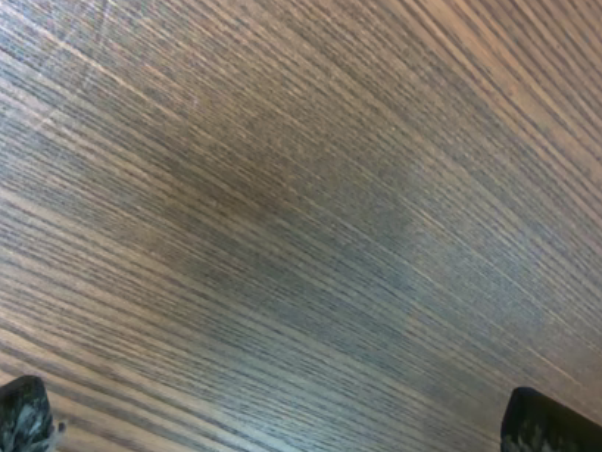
Who is nearer to the camera, the surface at (x=58, y=273) or the surface at (x=237, y=417)? Answer in JSON. -> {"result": "surface at (x=58, y=273)"}
distance camera the surface at (x=66, y=102)
(Unit: inches) Answer in JSON. -> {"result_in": 4}
How much distance separates the camera from the surface at (x=196, y=196) in inches? Answer in JSON. -> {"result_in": 5}
Let me know the depth of the surface at (x=221, y=106). (Unit: inches) Answer in JSON. -> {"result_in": 5}
